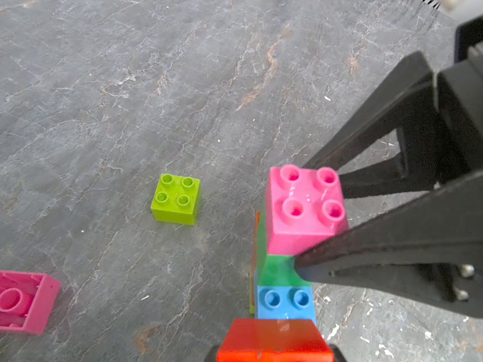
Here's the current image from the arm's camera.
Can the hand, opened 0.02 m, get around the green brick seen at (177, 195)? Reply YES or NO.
NO
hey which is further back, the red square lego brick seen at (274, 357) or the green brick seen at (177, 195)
The farther one is the green brick.
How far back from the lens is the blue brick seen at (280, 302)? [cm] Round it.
It's about 13 cm away.
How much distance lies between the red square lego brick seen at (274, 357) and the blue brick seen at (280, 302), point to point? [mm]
Close to 58 mm.
